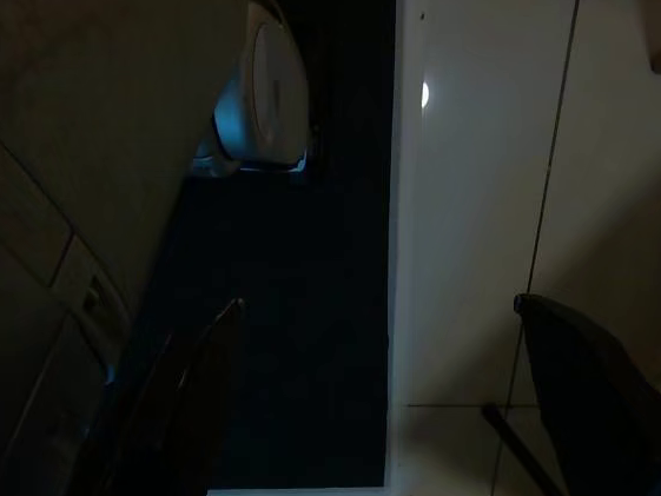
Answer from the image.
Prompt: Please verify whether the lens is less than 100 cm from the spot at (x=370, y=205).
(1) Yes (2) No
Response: 1

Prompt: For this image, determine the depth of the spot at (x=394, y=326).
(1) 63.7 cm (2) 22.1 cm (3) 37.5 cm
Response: 1

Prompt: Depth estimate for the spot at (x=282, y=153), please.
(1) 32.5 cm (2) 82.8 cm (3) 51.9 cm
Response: 1

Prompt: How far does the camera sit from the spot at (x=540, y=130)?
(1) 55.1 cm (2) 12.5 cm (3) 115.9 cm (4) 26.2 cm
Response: 1

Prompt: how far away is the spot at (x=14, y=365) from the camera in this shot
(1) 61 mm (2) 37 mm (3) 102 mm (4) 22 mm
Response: 3

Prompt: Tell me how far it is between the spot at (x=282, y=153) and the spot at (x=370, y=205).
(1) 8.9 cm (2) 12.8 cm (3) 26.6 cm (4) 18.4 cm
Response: 3

